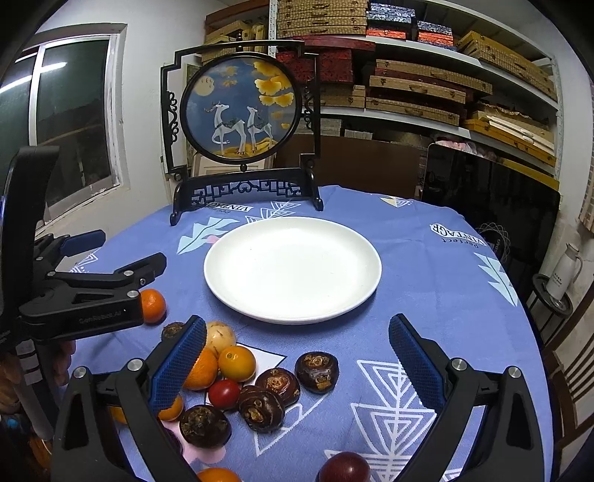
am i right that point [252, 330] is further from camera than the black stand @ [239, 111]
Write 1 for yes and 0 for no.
0
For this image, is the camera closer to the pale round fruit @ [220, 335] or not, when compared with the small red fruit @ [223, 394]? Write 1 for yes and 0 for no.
0
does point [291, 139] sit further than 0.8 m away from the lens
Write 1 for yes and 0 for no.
1
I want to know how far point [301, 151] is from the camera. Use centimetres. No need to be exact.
around 122 cm
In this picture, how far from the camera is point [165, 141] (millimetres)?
around 454 mm
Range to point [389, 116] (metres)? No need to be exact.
around 0.99 m
